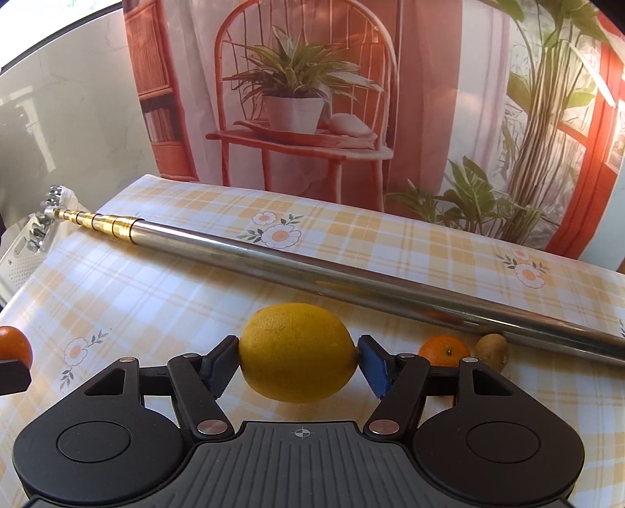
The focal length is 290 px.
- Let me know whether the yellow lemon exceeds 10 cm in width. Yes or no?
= no
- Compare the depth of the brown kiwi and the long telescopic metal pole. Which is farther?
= long telescopic metal pole
